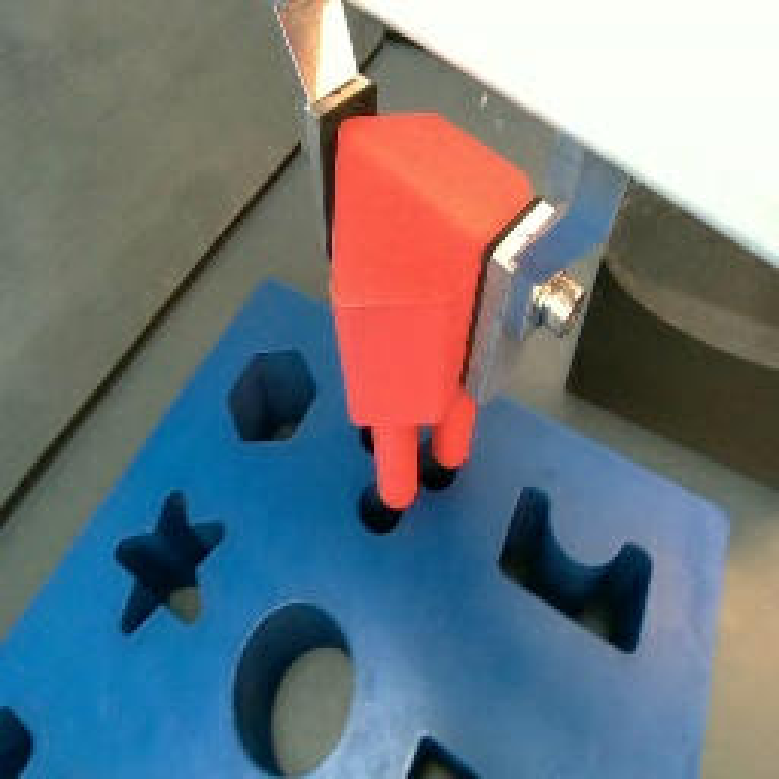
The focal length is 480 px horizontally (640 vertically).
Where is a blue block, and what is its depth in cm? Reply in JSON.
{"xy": [549, 610], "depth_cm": 16.6}
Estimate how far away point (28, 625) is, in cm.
18.1
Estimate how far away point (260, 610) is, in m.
0.175
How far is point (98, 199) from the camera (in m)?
0.291
